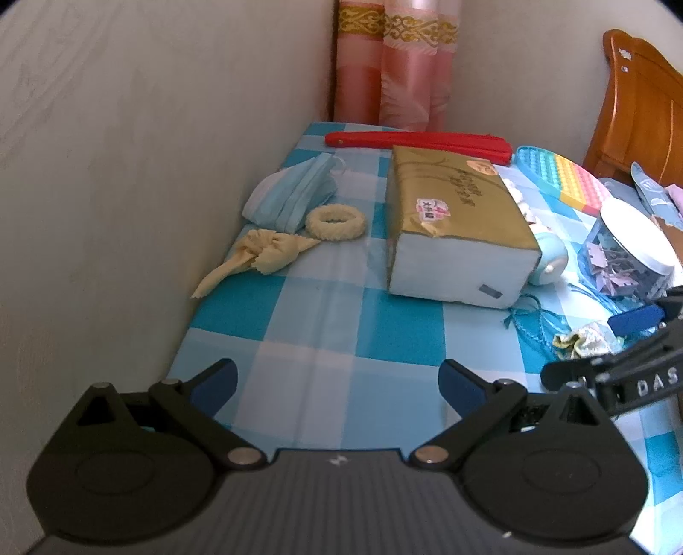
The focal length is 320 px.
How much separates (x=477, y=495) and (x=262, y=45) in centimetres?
32.0

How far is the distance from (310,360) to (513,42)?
48.53 inches

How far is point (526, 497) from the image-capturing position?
0.042 m

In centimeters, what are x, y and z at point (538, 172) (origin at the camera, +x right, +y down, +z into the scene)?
(29.9, -17.1, 38.6)

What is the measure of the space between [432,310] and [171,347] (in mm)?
174

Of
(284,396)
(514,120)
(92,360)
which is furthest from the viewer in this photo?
(514,120)

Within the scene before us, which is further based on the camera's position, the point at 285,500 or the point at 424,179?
the point at 424,179

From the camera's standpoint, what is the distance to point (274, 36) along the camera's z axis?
233mm

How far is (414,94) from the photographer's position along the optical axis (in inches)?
18.47

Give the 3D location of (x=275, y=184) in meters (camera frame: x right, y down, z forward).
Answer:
(-0.055, -0.089, 0.264)

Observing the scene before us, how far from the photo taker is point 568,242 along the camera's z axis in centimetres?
28.6

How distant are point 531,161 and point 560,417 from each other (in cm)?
49.2

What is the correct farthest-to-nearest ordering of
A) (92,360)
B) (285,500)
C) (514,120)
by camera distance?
1. (514,120)
2. (92,360)
3. (285,500)

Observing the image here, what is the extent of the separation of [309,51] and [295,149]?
6.25 inches

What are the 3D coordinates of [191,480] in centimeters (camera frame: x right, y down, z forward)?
(-3.0, 3.9, 5.0)

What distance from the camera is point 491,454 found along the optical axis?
5.5 centimetres

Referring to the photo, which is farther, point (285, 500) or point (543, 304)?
point (543, 304)

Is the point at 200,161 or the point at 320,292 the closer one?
the point at 200,161

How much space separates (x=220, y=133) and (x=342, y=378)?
183 millimetres

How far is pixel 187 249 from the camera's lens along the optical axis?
0.186 metres

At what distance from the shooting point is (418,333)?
0.650ft

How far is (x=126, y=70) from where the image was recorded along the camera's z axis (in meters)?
0.090

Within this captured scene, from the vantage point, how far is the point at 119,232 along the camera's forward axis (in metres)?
0.119
